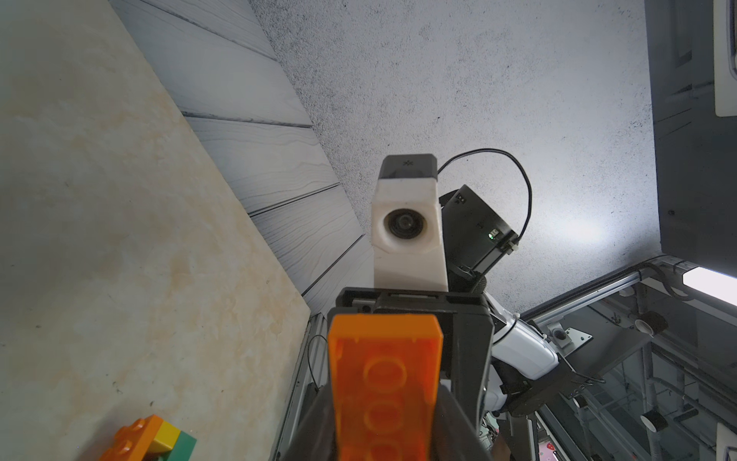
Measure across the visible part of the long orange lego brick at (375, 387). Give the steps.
True span: about 2.9 cm
Edges: (332, 387), (437, 387)
Span in pixels = 437 - 332 = 105 px
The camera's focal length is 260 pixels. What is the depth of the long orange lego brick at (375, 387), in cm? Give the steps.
Depth = focal length * true span / span in pixels = 260 * 2.9 / 105 = 7.2 cm
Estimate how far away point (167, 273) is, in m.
0.321
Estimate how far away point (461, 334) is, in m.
0.134
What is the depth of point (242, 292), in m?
0.440
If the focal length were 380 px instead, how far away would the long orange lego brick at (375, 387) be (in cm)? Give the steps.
Depth = focal length * true span / span in pixels = 380 * 2.9 / 105 = 10.5 cm
